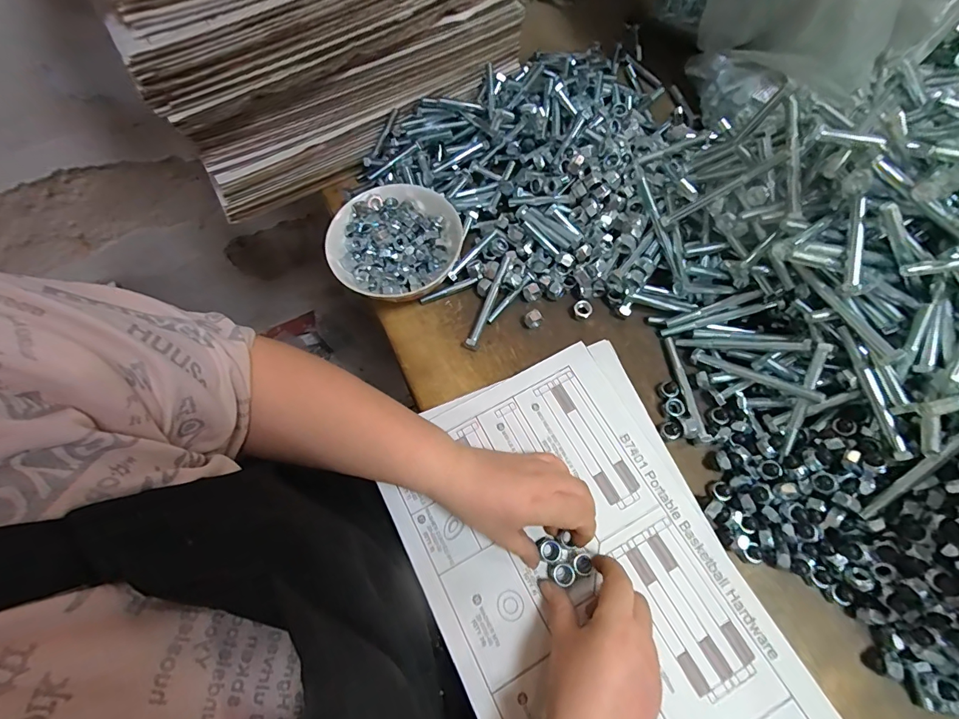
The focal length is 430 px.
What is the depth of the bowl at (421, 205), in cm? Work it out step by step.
Opposite edges: (324, 244), (463, 244)
True span ≈ 14.2 cm
Apparent span = 463 - 324 = 139 px
Distance = focal length · true span / apparent span = 430 · 14.2 / 139 = 43.9 cm
